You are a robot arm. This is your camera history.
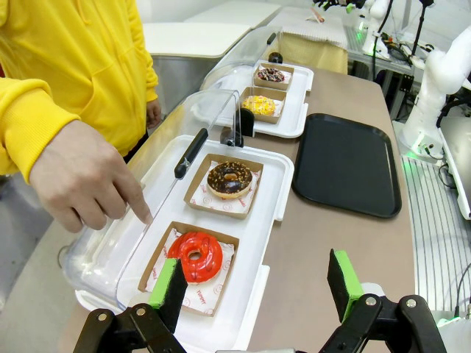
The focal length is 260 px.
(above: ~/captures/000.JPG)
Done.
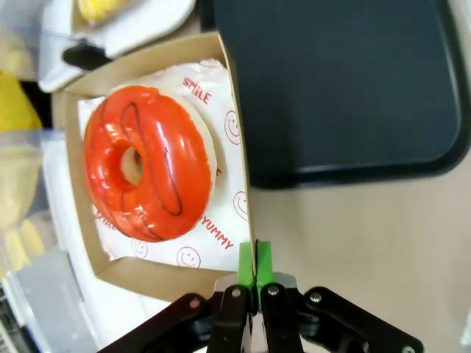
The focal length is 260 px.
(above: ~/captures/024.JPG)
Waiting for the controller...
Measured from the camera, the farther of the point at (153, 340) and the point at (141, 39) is the point at (141, 39).
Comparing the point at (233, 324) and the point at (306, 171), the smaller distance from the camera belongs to the point at (233, 324).
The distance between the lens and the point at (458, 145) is 20 cm.
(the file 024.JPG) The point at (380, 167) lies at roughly 23 cm from the camera.
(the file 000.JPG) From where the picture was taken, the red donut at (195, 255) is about 45 cm away.
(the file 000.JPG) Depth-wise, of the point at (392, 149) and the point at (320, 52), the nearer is the point at (392, 149).
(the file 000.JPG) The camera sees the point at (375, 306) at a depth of 9 cm.
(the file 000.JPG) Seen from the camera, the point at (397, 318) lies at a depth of 9 cm.
